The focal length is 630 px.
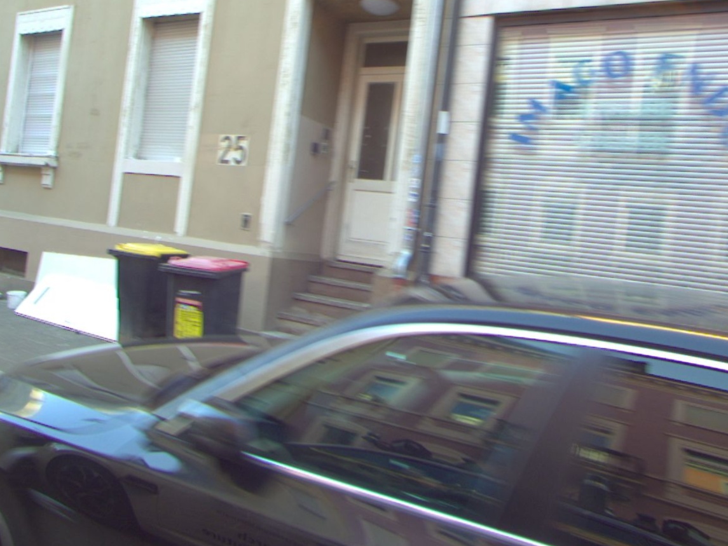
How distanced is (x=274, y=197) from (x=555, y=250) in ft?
9.31

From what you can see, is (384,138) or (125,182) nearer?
(125,182)

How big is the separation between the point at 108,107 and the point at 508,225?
17.4ft

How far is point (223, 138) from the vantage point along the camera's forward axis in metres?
6.83

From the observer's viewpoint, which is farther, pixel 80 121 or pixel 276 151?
pixel 80 121

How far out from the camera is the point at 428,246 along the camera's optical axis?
5.51m

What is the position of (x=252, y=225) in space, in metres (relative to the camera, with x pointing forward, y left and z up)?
(6.58, 1.18, 0.48)

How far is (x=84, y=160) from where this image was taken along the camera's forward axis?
796 centimetres

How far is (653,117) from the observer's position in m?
4.86

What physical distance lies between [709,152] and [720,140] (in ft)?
0.34

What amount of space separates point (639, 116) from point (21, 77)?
27.0ft

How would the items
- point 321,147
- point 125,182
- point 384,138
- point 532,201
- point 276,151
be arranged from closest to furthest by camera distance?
point 532,201 → point 276,151 → point 321,147 → point 125,182 → point 384,138

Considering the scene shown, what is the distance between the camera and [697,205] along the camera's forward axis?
4767 millimetres

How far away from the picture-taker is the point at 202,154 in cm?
695

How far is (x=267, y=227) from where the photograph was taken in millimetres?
6465

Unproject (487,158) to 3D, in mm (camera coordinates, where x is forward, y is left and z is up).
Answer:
(5407, -1058, 948)

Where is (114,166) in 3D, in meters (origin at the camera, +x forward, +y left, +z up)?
(7.69, 3.11, 1.28)

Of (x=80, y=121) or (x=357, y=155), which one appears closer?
(x=357, y=155)

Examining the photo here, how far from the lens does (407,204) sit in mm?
5757

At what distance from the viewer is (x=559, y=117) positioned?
206 inches

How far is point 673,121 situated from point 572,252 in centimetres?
120

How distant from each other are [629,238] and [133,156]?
18.7 feet

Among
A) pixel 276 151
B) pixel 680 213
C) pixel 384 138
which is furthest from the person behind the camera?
pixel 384 138
